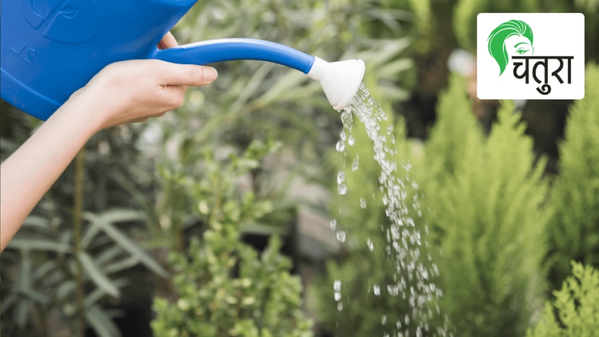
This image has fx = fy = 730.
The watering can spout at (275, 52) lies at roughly 850 mm from the camera.
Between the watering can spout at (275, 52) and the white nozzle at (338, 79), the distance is 81 mm.
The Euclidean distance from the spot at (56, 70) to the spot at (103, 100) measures 76 mm.
